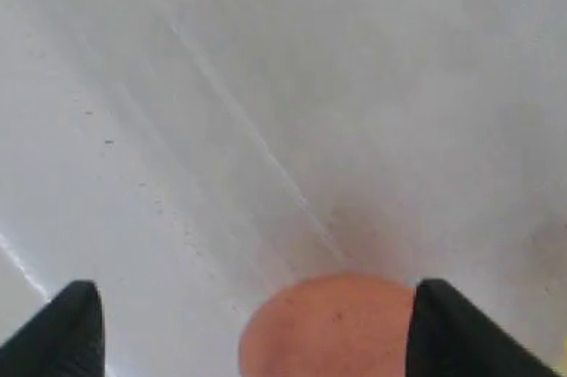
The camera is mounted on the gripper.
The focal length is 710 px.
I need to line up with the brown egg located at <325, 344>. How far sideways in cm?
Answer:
Right: 1.6 cm.
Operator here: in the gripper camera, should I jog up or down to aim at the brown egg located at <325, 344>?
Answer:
Down.
